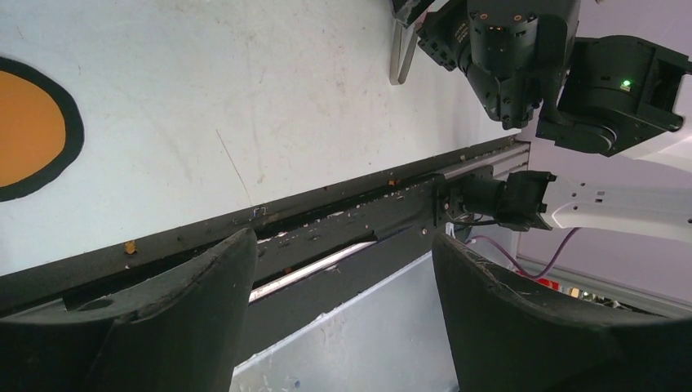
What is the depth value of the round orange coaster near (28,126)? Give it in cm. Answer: 20.9
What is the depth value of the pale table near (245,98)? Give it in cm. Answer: 30.5
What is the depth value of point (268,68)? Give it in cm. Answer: 31.6
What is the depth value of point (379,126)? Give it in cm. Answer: 43.7
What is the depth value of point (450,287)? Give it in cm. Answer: 12.2
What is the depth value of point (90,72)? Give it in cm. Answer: 22.6
